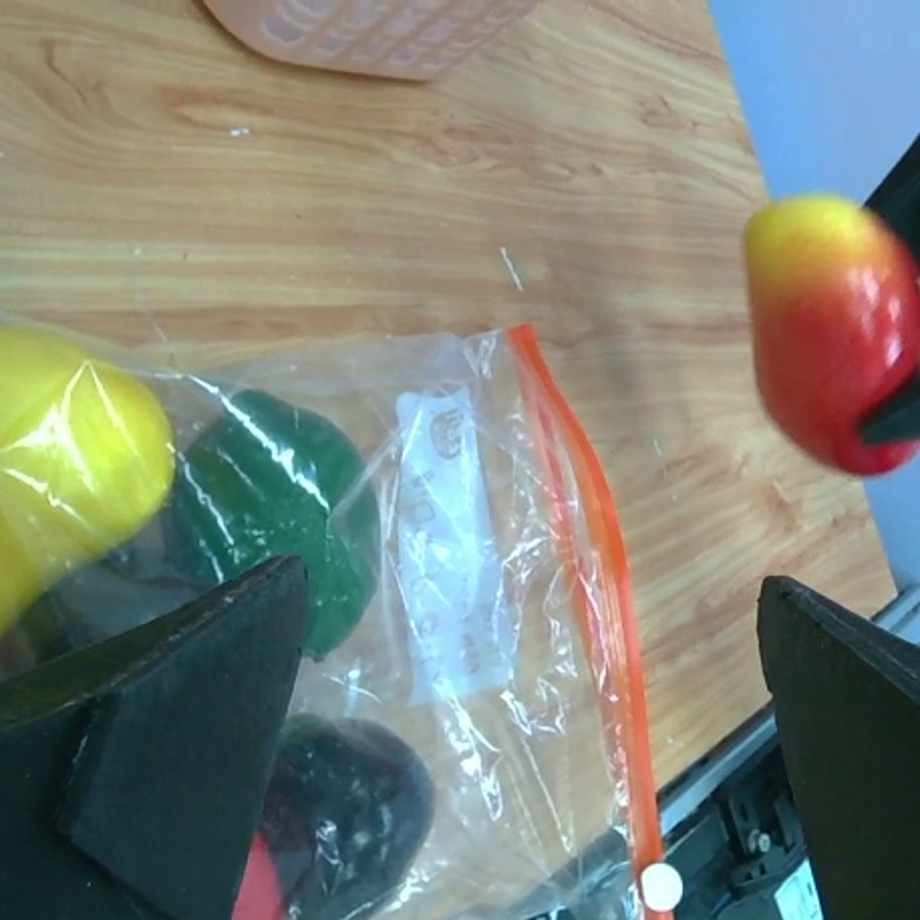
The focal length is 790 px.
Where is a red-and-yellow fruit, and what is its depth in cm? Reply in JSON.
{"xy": [836, 302], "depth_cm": 25.9}
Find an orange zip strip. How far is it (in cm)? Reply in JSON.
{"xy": [612, 635], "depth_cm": 42.3}
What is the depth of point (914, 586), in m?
0.748
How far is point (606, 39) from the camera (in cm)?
57.6
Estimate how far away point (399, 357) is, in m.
0.366
